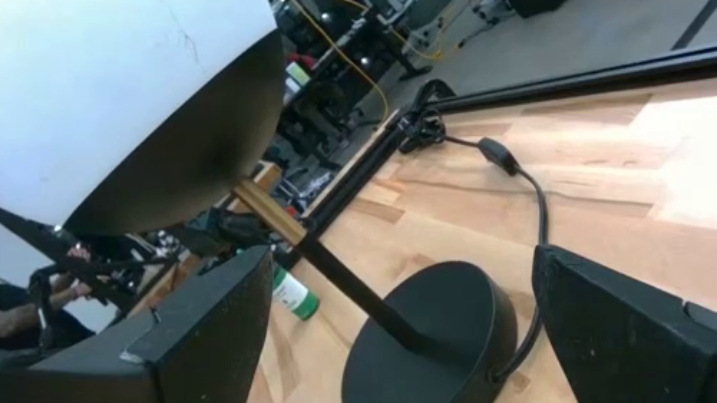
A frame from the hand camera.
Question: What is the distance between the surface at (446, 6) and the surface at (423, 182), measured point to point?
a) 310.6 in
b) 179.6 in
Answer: b

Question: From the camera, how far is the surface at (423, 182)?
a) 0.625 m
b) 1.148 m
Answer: a

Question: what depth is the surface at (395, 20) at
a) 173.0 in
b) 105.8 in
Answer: a

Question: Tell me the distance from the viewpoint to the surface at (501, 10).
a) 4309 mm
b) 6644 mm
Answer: a

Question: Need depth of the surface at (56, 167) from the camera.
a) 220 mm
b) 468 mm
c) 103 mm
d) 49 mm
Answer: a

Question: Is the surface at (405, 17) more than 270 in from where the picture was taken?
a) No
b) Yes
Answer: a

